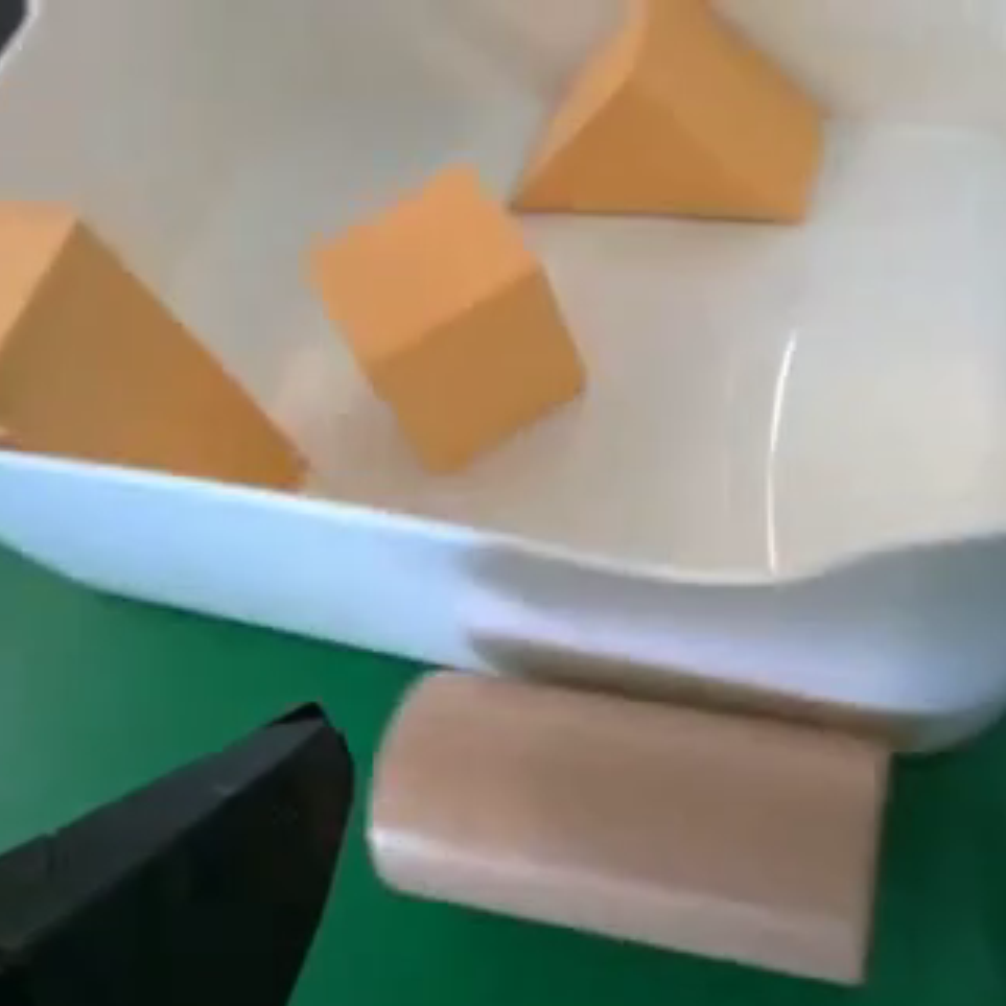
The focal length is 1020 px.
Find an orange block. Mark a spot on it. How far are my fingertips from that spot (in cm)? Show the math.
Where the fingertips would meet: pixel (726, 751), depth ≈ 11.0 cm
Orange block: pixel (430, 280), depth ≈ 14.7 cm
Ahead = object depth - fingertip depth = 14.7 - 11.0 = 3.7 cm
Right of the fingertips ≈ -3.9 cm
Down from the fingertips ≈ -6.2 cm
Straight-line distance = √(ahead² + right² + down²) = √(3.7² + (-3.9)² + (-6.2)²) = 8.2 cm
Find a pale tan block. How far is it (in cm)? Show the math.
Pixel: (656, 825)
Edge pixels: (376, 773), (876, 864)
Size in the image = √((876 - 376)² + (864 - 773)²) = 508 px
True size ≈ 5.7 cm
Distance from the camera = focal length · true size / size in the image = 1020 · 5.7 / 508 = 11.4 cm
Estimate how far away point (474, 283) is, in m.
0.146
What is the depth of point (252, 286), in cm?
18.3
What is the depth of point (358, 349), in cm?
14.7
